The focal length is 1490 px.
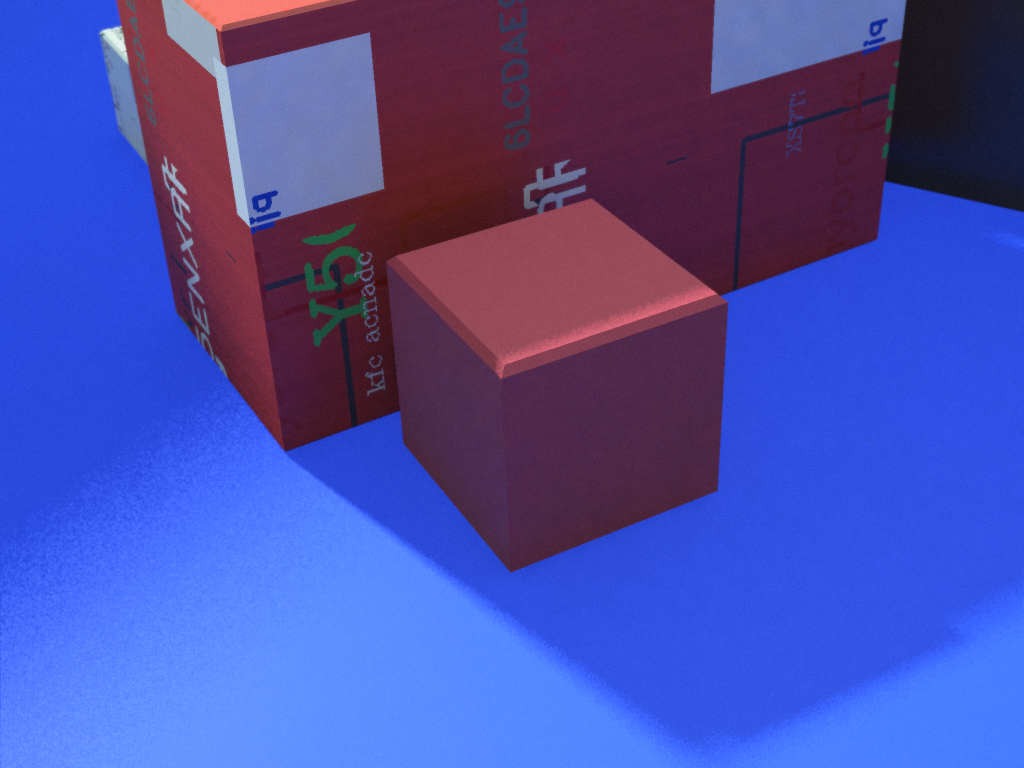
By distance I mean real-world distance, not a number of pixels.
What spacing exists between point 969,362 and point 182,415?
0.559 feet

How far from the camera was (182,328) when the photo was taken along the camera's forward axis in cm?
34.8

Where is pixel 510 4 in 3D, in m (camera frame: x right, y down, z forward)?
(0.000, -0.072, 0.282)

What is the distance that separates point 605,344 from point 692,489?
0.04m

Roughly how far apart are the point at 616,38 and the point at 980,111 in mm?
121

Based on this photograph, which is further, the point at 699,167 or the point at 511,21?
the point at 699,167

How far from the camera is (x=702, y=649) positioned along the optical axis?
0.26 m

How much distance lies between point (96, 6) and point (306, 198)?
11.26 inches

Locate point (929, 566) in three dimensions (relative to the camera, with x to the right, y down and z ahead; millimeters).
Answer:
(76, 33, 272)

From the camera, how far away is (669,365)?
0.27 metres

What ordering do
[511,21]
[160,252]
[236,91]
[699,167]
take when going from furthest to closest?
[160,252] → [699,167] → [511,21] → [236,91]

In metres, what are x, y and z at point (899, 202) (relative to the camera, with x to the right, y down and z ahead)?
(0.100, -0.047, 0.386)

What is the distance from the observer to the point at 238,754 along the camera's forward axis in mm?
241

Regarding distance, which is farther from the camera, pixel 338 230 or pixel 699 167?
pixel 699 167

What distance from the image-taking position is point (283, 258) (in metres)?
0.28

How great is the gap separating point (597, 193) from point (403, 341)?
0.06 m

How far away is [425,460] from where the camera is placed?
296 millimetres

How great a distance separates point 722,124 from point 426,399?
0.310ft

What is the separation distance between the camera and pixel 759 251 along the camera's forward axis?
1.146 ft

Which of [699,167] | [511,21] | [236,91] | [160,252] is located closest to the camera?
[236,91]

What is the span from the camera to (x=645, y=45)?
0.30 metres

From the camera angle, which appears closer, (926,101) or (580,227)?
(580,227)

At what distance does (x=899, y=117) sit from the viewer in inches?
15.13
